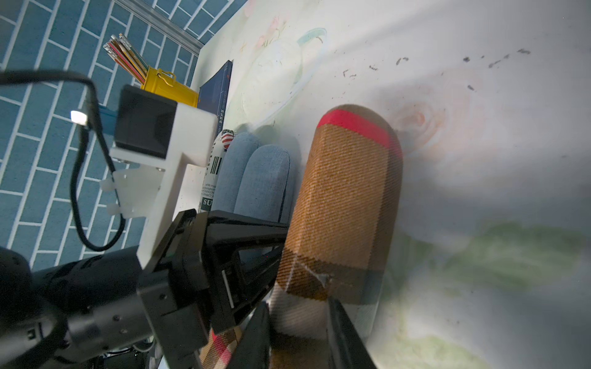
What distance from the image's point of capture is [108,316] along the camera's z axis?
0.386 feet

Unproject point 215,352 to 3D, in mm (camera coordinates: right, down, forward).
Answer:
(-81, 148, 203)

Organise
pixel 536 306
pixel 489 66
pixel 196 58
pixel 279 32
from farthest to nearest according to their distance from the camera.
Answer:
pixel 196 58 → pixel 279 32 → pixel 489 66 → pixel 536 306

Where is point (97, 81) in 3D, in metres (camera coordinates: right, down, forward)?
(-0.535, -0.272, 0.555)

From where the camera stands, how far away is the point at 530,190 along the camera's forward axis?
0.344 feet

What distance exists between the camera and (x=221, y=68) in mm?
448

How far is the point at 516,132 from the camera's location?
0.113m

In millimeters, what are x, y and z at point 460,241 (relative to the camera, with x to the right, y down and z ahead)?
(94, 28, 120)

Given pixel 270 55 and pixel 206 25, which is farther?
pixel 206 25

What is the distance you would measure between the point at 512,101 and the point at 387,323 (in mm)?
144

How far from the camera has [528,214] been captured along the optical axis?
0.104 meters

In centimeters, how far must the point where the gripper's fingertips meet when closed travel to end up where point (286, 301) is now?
1.0

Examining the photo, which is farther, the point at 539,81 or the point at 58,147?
the point at 58,147

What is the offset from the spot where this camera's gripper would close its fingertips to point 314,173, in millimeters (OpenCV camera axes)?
(7, -58, 4)

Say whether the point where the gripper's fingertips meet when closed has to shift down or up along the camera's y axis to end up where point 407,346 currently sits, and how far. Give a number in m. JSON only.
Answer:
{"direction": "down", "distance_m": 0.038}

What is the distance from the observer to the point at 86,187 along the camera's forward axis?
55.6 cm

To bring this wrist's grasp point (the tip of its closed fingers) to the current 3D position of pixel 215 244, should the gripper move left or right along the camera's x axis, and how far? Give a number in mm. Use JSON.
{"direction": "left", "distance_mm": 52}

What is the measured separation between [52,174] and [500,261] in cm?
82.3

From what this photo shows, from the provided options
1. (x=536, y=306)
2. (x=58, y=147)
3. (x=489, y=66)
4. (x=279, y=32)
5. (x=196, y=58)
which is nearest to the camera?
(x=536, y=306)

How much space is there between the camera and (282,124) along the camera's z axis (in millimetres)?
265

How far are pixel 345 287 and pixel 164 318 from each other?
0.303 ft

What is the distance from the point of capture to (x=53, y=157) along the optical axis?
1.686ft

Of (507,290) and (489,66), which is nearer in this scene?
(507,290)

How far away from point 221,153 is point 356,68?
19.5 cm

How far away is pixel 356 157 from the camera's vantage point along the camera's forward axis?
101mm

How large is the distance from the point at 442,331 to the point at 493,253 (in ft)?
0.160

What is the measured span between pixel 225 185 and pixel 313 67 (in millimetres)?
169
